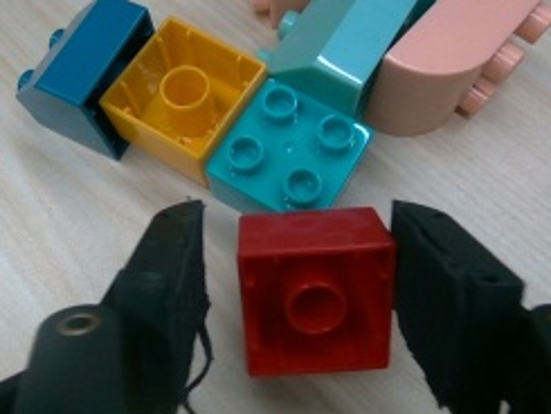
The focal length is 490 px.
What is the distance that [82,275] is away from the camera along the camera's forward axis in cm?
13.1

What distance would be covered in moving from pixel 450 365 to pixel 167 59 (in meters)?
0.11

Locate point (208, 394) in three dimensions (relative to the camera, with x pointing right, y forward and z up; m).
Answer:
(-0.017, 0.121, -0.047)

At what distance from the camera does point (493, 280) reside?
71 millimetres

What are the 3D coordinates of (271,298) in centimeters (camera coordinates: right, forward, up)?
(-0.1, 8.9, -1.7)

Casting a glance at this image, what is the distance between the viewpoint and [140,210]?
137 mm

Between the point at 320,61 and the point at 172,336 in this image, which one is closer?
the point at 172,336

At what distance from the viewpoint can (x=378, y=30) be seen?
120 mm

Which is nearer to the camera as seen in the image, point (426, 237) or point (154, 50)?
point (426, 237)

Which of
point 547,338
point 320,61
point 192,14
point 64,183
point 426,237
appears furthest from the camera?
point 192,14

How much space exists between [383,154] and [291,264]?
0.07 m

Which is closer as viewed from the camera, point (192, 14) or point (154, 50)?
point (154, 50)

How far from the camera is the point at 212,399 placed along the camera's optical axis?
121mm

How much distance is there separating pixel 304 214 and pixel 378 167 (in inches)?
1.89

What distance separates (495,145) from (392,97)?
0.04 metres

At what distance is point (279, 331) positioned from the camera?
0.301 feet

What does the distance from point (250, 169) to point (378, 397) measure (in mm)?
64

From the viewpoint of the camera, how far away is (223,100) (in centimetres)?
13.8

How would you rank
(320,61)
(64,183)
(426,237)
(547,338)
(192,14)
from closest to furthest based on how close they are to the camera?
(547,338), (426,237), (320,61), (64,183), (192,14)

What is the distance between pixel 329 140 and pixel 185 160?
0.04 meters

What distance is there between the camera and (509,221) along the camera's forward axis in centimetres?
13.7

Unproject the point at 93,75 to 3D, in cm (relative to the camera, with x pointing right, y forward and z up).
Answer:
(-4.4, 11.6, 3.2)

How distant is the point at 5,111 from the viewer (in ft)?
0.48
